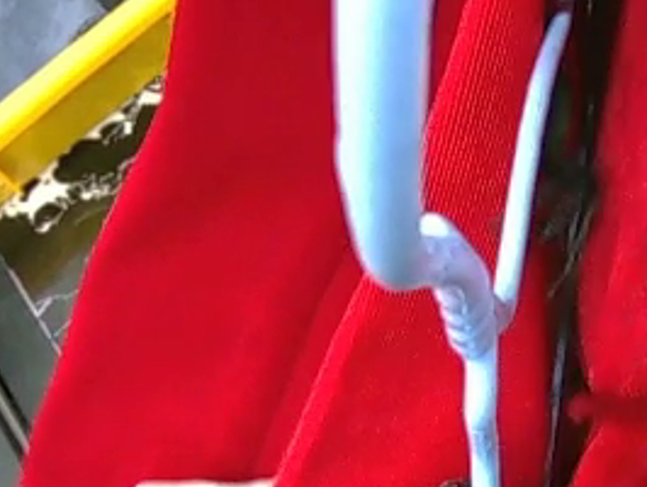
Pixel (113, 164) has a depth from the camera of 56.2 cm.
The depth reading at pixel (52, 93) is 51.5 cm.
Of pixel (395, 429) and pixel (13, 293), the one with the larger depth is pixel (13, 293).
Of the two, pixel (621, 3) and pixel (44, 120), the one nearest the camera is pixel (621, 3).
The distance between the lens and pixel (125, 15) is 51.8 cm.
